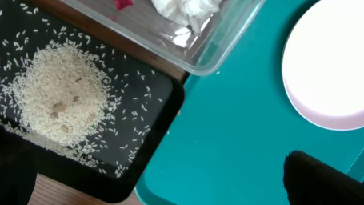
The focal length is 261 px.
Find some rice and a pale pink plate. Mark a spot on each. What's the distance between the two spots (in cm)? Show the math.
Rice: at (61, 93), depth: about 34.2 cm
Pale pink plate: at (349, 56), depth: about 35.3 cm
Difference in the image plane: about 39.3 cm
Depth difference = 35.3 - 34.2 = 1.1 cm
Distance = sqrt(difference in the image plane^2 + depth difference^2) = sqrt(39.3^2 + 1.1^2) = 39.3 cm
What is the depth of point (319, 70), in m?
0.35
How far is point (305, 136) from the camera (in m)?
0.37
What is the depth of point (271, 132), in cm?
37.0
